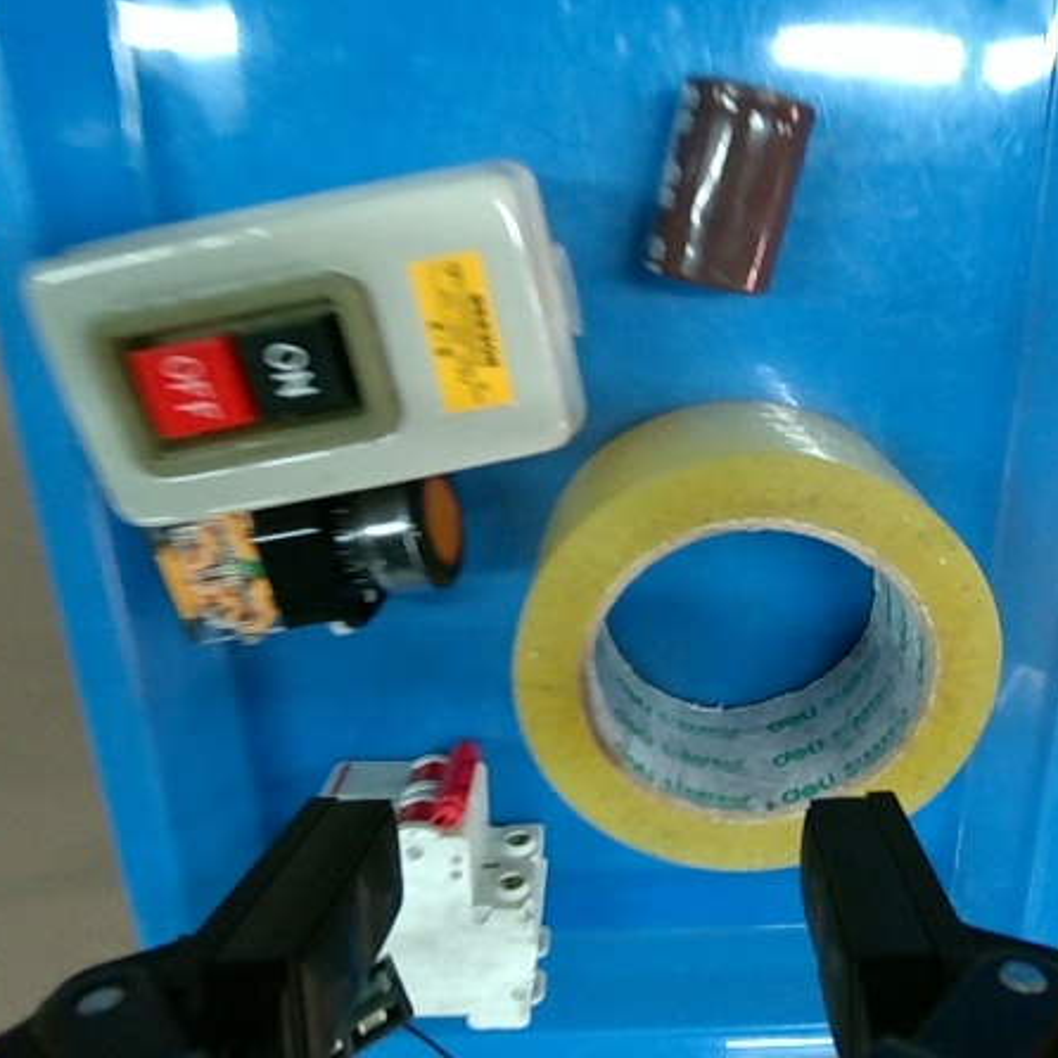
Work out how long the dark brown cylinder is.
[A] 6.8 centimeters
[B] 1.6 centimeters
[C] 4.2 centimeters
[D] 2.6 centimeters
Answer: C
Tell me which of the white breaker and the tape is more distant from the lens.
[A] the white breaker
[B] the tape
Answer: A
The dark brown cylinder width?
Answer: 2.9 centimeters
how far is it the tape at (727, 470) to the white breaker at (463, 916)
[A] 9.5 centimeters
[B] 22.5 centimeters
[C] 14.6 centimeters
[D] 34.7 centimeters
Answer: C
How much distance separates the camera from the blue tray?
[A] 41.8 centimeters
[B] 20.7 centimeters
[C] 10.3 centimeters
Answer: B
